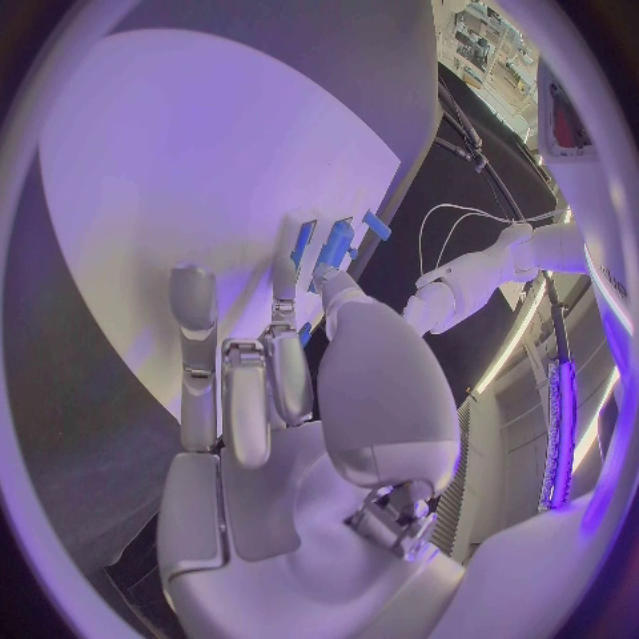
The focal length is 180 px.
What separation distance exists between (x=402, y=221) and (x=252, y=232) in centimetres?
75.0

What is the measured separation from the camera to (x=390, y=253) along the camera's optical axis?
73.0cm

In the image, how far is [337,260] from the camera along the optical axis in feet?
0.492

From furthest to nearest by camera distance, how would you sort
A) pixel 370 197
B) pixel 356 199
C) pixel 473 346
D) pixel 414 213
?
1. pixel 473 346
2. pixel 414 213
3. pixel 370 197
4. pixel 356 199

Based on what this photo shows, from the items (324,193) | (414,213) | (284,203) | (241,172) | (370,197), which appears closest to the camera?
(241,172)

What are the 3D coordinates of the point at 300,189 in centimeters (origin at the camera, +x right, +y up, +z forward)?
(-0.8, 6.6, 10.3)

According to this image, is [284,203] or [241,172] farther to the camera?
[284,203]

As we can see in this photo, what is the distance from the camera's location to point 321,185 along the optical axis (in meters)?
0.119

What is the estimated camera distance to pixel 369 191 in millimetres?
206

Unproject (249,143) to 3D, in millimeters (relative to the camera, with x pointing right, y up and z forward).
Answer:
(-26, 58, 57)

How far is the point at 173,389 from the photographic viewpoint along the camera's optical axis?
10.1 cm

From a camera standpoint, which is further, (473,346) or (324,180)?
(473,346)

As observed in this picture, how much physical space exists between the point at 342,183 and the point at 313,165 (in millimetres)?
53

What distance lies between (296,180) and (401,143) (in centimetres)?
22.6

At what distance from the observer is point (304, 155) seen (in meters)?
0.086

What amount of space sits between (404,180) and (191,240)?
516 millimetres

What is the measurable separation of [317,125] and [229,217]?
0.210 feet

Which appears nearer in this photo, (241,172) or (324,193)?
(241,172)

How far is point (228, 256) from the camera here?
8.6 cm

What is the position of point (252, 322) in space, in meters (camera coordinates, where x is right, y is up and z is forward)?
(-0.055, -0.003, 0.156)

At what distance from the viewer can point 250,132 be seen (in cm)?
5.5

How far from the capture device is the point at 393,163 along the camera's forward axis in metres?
0.221
